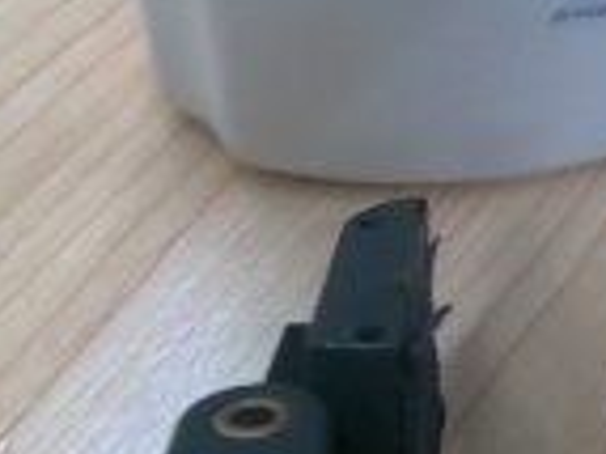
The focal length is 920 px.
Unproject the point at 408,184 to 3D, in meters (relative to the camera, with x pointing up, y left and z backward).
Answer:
(0.006, -0.016, -0.141)

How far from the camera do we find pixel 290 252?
0.450ft

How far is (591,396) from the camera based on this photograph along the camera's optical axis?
12.2cm

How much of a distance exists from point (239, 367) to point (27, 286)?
0.03 m

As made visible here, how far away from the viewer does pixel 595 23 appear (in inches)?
4.33

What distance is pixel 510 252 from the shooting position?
5.28 inches

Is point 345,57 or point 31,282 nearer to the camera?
point 345,57

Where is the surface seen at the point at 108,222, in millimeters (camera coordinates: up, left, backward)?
(0, 27, -142)

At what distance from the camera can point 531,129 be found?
0.13m

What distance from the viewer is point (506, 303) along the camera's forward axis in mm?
130

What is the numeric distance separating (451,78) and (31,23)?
0.251 ft

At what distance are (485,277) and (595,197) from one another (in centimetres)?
2.2

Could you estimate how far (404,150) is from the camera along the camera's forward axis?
13.1 cm

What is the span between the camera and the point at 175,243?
14.0cm

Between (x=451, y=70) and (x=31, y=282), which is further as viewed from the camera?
(x=31, y=282)

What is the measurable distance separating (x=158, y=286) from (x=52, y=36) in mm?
49

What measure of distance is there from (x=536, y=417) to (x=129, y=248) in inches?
2.49

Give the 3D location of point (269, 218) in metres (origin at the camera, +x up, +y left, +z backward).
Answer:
(0.001, 0.004, -0.140)

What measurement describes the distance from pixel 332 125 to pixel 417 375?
0.05 m

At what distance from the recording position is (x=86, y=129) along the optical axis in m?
0.15
